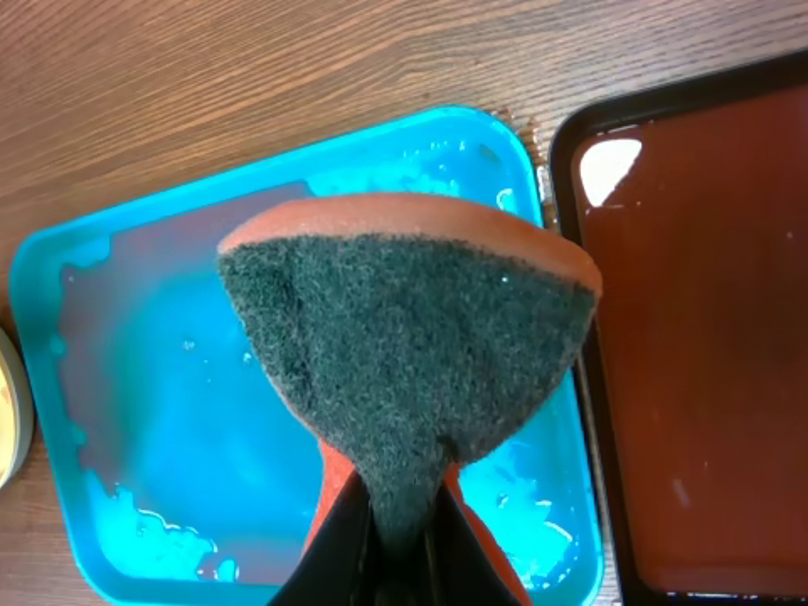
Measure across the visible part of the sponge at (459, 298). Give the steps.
Actual size ≈ 4.6 cm
Edge pixels: (291, 412), (551, 236)
Size in the image = sqrt((551 - 291)^2 + (412 - 236)^2) = 314 px
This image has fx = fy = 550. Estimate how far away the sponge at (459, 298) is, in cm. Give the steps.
Distance from the camera = focal length * actual size / size in the image = 550 * 4.6 / 314 = 8.1 cm
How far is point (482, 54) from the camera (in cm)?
30.1
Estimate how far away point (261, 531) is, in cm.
39.0
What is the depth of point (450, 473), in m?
0.081
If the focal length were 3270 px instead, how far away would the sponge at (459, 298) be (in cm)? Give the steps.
Distance from the camera = focal length * actual size / size in the image = 3270 * 4.6 / 314 = 47.9 cm
